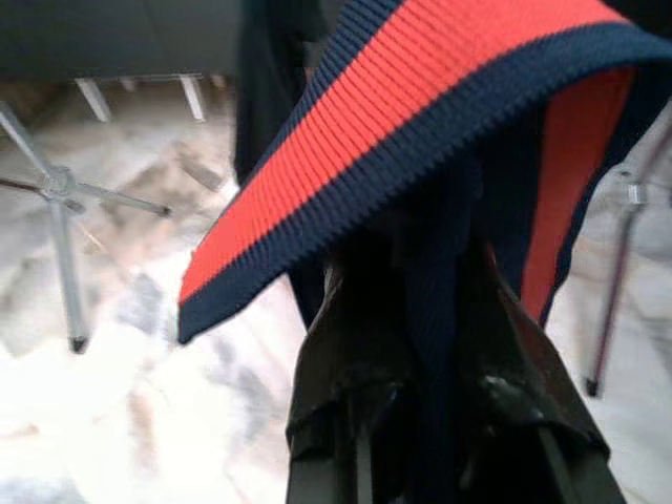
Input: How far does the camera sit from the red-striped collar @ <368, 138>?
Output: I'd estimate 58 mm.
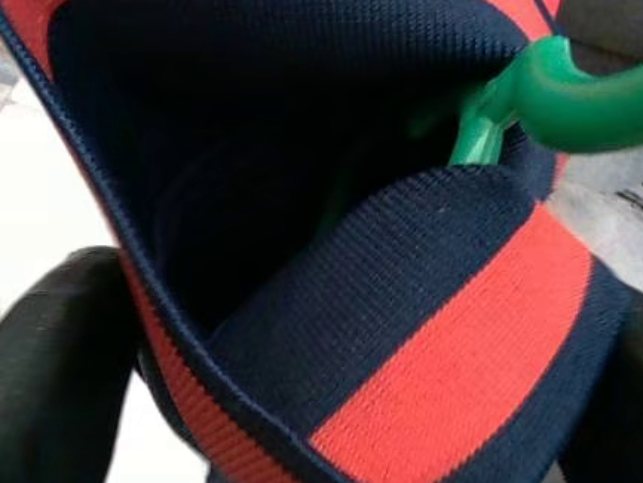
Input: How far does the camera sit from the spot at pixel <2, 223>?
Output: I'd estimate 929 mm.
